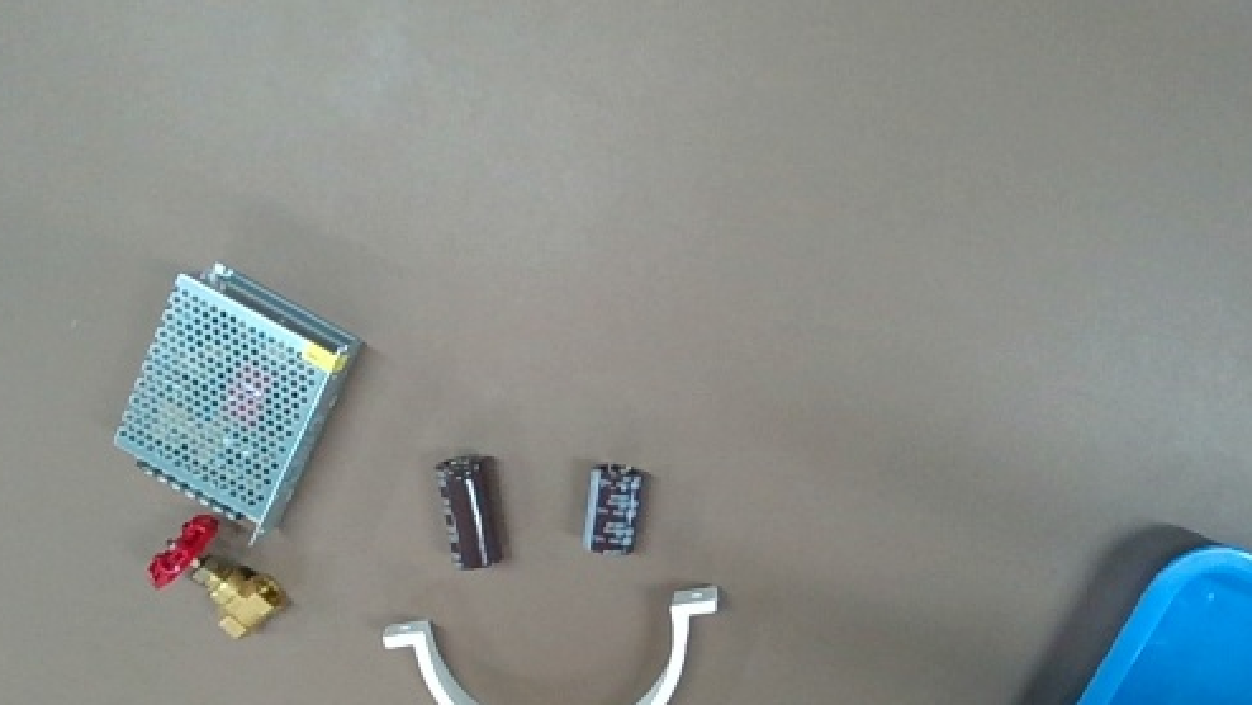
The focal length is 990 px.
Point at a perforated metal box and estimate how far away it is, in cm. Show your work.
Position in the image: (242, 379)
Endpoints: (185, 493), (277, 296)
Span in pixels = √((277 - 185)² + (493 - 296)²) = 217 px
Real span ≈ 12.6 cm
Distance = focal length · real span / span in pixels = 990 · 12.6 / 217 = 57.5 cm
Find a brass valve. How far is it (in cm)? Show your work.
Position in the image: (247, 594)
Endpoints: (174, 541), (257, 627)
Span in pixels = √((257 - 174)² + (627 - 541)²) = 120 px
Real span ≈ 7.1 cm
Distance = focal length · real span / span in pixels = 990 · 7.1 / 120 = 58.6 cm
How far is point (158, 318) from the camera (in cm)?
58.2
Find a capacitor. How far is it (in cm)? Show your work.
Position in the image: (465, 480)
Endpoints: (463, 458), (477, 566)
Span in pixels = √((477 - 463)² + (566 - 458)²) = 109 px
Real span ≈ 6.3 cm
Distance = focal length · real span / span in pixels = 990 · 6.3 / 109 = 57.2 cm
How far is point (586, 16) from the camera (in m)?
0.521
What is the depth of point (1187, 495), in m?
0.540
